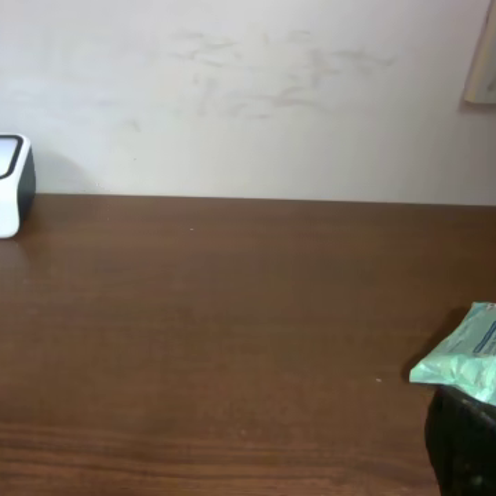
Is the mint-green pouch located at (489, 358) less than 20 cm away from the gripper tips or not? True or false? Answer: false
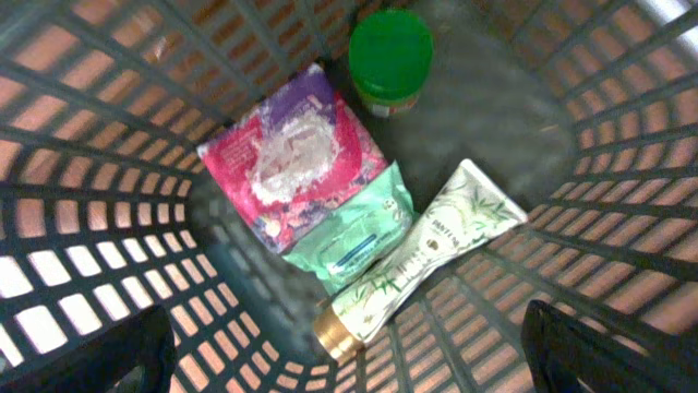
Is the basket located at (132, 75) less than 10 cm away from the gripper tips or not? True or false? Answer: false
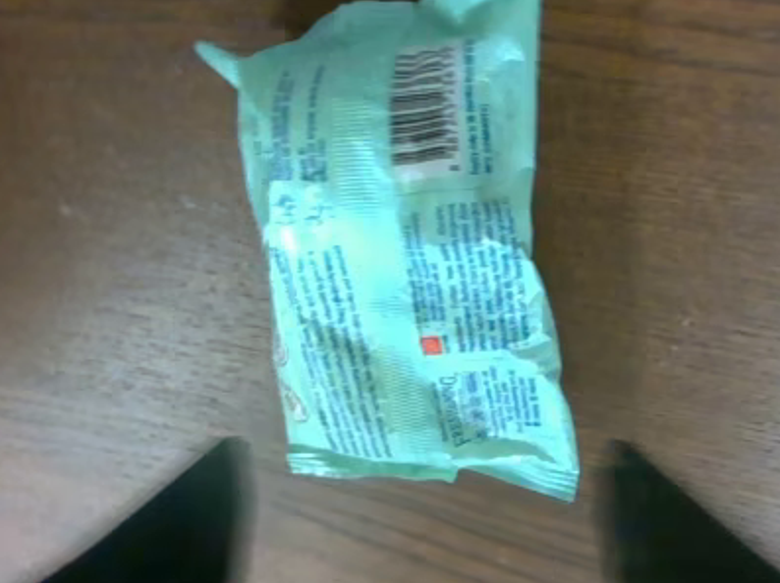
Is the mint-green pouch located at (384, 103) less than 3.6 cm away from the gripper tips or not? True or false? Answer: false
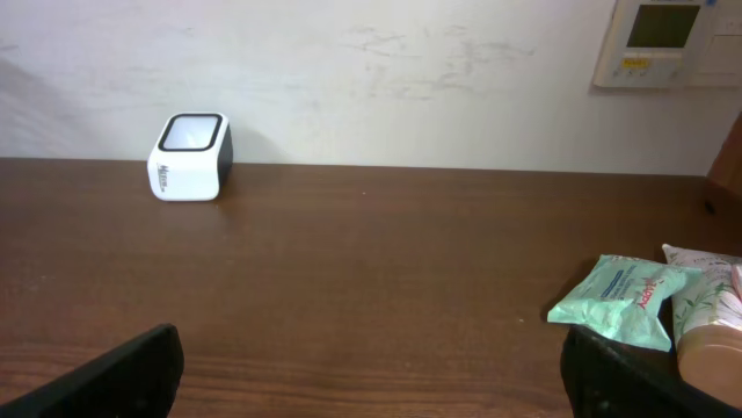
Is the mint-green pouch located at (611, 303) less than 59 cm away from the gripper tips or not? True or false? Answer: true
